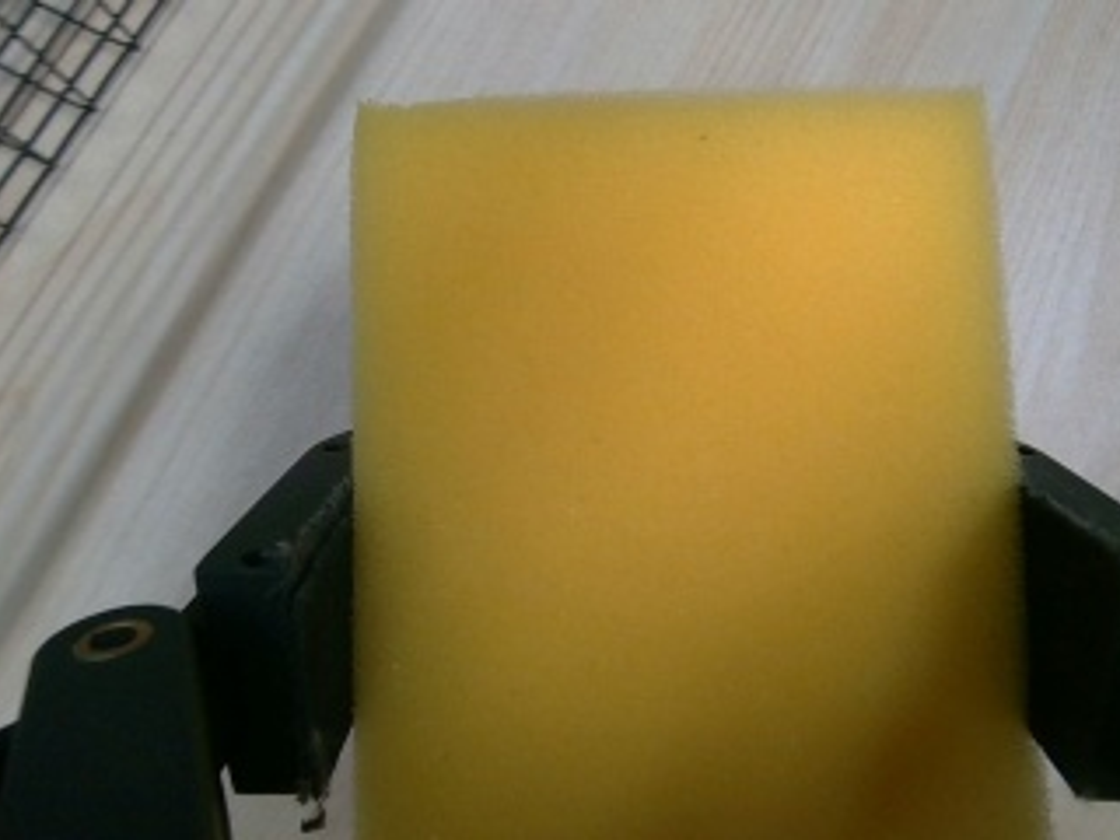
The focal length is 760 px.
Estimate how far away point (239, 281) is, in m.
0.135
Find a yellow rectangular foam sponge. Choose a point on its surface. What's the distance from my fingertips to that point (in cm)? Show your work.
Where the fingertips would meet: pixel (667, 463), depth ≈ 11.2 cm
Yellow rectangular foam sponge: pixel (687, 614), depth ≈ 7.4 cm
Forward = object depth − fingertip depth = 7.4 − 11.2 = -3.8 cm
Right of the fingertips ≈ -0.2 cm
Down from the fingertips ≈ 1.2 cm
Straight-line distance = √(forward² + right² + down²) = √((-3.8)² + (-0.2)² + 1.2²) = 4.0 cm
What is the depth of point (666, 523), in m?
0.074
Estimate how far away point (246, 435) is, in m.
0.131
